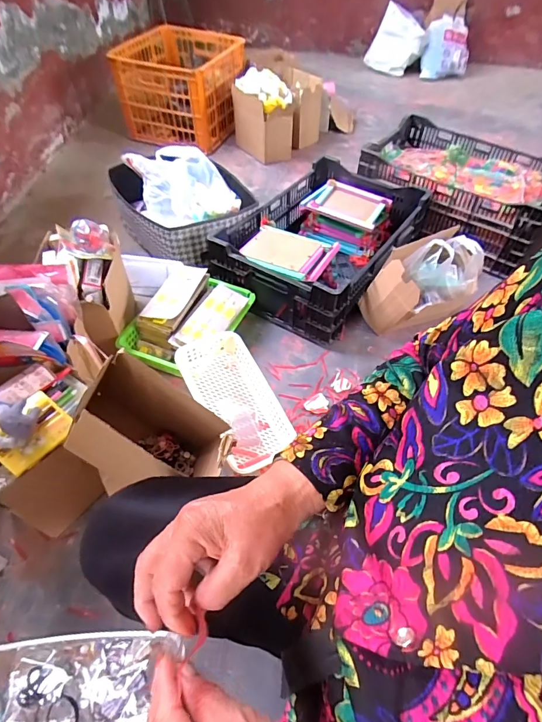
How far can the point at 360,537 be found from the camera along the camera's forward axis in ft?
0.820

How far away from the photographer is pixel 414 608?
18.8 cm

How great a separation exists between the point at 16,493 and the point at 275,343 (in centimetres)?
68.4

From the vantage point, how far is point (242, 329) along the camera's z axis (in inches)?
45.03

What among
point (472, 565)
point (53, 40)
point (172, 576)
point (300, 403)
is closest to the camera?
point (472, 565)

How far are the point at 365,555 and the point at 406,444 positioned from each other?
0.077 meters

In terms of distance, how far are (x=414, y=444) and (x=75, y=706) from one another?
0.612m

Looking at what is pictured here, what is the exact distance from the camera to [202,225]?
1188mm

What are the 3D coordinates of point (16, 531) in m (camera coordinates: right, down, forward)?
(-0.499, 0.344, 0.788)

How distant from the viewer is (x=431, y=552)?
0.193 m

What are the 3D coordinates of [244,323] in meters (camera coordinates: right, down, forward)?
(-0.070, -0.096, 1.168)

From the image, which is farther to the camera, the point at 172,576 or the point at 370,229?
the point at 370,229

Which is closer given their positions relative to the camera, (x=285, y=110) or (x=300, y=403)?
(x=300, y=403)

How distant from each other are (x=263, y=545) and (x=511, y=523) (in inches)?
5.87

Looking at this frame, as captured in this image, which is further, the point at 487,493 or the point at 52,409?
the point at 52,409

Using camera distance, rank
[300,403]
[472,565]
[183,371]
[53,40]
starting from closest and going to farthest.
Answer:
1. [472,565]
2. [183,371]
3. [300,403]
4. [53,40]

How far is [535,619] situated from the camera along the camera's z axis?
141 mm

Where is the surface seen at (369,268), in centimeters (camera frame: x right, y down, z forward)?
(27.8, -24.5, 111.7)

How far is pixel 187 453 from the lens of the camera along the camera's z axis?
674mm

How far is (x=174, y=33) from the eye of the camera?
2.313 m

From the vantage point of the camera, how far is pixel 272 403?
764 mm

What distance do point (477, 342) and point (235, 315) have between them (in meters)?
0.880

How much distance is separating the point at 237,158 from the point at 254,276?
3.515 feet
